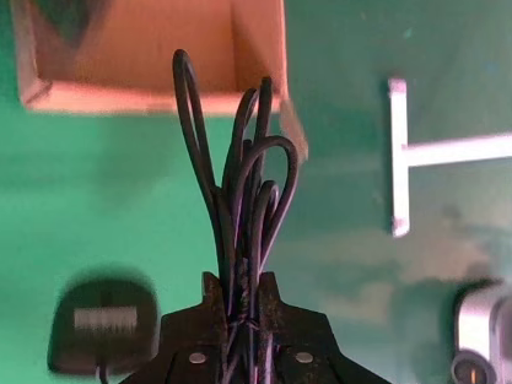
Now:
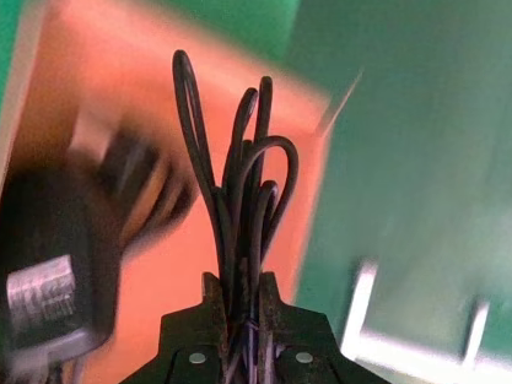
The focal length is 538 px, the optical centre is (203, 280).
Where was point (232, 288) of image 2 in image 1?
on the gripper
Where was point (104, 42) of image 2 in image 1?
out of view
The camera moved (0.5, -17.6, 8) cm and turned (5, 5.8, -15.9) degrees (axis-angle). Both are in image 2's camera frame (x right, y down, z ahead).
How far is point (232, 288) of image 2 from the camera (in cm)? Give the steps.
Match in image 1: it moves with the camera, so can't triangulate
Depth by eye ≈ 14.4 cm
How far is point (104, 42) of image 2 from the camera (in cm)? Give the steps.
Match in image 1: out of view, so can't triangulate
Depth by eye ≈ 28.7 cm
